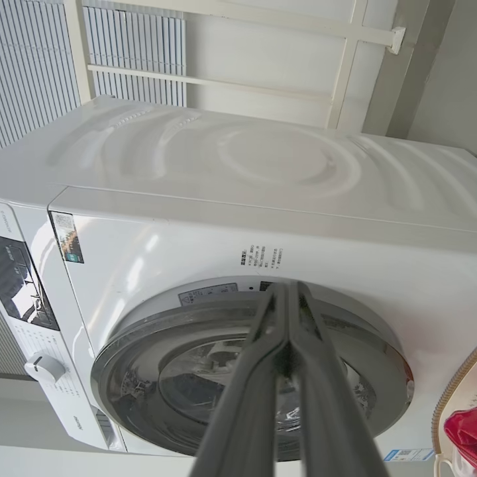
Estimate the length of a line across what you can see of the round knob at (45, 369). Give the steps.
True size ≈ 5.3 cm
Opposite edges: (32, 356), (56, 380)
Size in the image = √((56 − 32)² + (380 − 356)²) = 34 px
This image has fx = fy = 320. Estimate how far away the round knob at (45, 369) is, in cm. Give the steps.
Distance = focal length × true size / size in the image = 320 × 5.3 / 34 = 49.9 cm
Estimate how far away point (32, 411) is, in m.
1.895
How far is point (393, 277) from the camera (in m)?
0.407
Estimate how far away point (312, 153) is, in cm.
58.6
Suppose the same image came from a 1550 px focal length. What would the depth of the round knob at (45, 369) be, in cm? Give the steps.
Distance = focal length × true size / size in the image = 1550 × 5.3 / 34 = 241.6 cm
